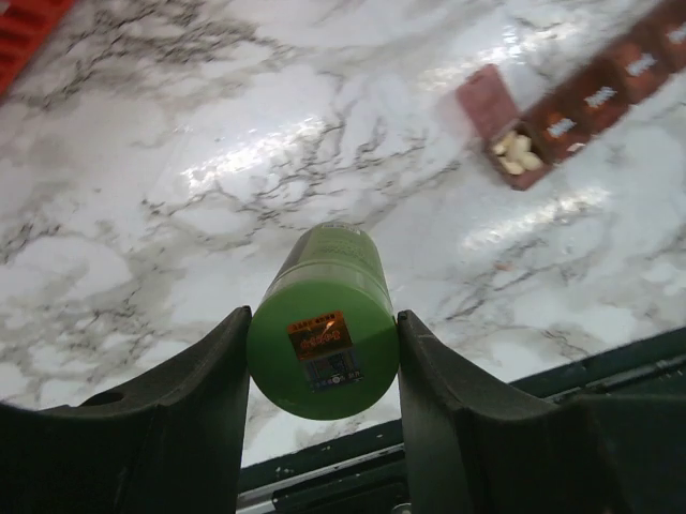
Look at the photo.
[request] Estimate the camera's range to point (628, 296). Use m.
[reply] ~0.309 m.
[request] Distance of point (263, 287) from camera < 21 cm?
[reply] Nope.
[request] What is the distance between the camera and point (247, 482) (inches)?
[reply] ~13.5 in.
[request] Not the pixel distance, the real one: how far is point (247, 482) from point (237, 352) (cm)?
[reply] ~29.4 cm.
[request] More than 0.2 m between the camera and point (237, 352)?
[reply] Nope.
